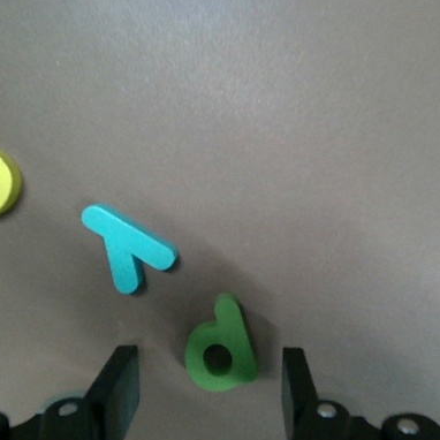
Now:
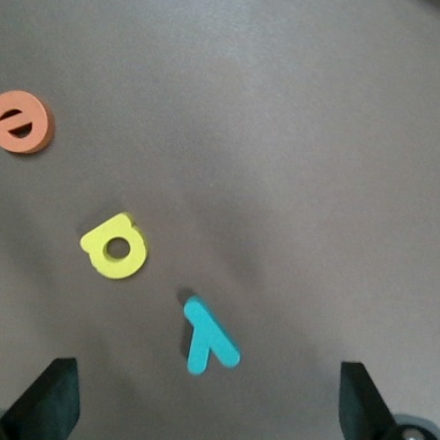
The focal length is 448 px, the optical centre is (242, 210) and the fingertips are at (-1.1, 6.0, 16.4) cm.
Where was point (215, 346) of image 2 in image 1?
[138, 251]
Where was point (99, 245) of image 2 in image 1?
out of view
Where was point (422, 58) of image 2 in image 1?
out of view
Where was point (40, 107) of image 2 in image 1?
out of view
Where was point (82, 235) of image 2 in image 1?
out of view
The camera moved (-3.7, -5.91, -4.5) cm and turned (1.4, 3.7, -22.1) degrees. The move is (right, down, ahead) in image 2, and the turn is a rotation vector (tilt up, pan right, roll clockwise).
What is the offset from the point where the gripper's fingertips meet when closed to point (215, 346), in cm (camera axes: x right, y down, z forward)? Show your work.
In image 1: (138, 251)
Lens distortion: small
With the camera's turn undone = (138, 251) rotated by (-1.4, -3.7, 22.1) degrees = (97, 214)
Shift in y = 214 - 346 = -132 px
Pixels from centre = 214 - 210 = 4 px
Depth = (focal length * move down - pixels from centre * move ahead) / shift = (448 * (-5.91) - 4 * (-4.5)) / (-132) = (-2647.68 - (-18)) / (-132) = -2629.68 / (-132) = 19.9 cm
Right of the camera = (x - centre x) * depth / focal length = (215 - 242) * 19.9 / 448 = -1.2 cm
Down from the camera = (y - centre y) * depth / focal length = (346 - 210) * 19.9 / 448 = 6.0 cm
Offset = (right, down, depth) - fingertips = (-1.2, 6.0, 19.9) - (-1.1, 6.0, 16.4) = (-0.1, 0.0, 3.5) cm
Would closing now pinch that exact spot? no
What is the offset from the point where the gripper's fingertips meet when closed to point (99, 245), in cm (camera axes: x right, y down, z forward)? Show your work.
In image 1: out of view, so can't triangulate
Depth ~ 19.1 cm
Right of the camera = (x - centre x) * depth / focal length = (99 - 242) * 19.1 / 448 = -6.1 cm
Down from the camera = (y - centre y) * depth / focal length = (245 - 210) * 19.1 / 448 = 1.5 cm
Offset = (right, down, depth) - fingertips = (-6.1, 1.5, 19.1) - (-1.1, 6.0, 16.4) = (-5.0, -4.5, 2.7) cm
Would closing now pinch that exact spot? no
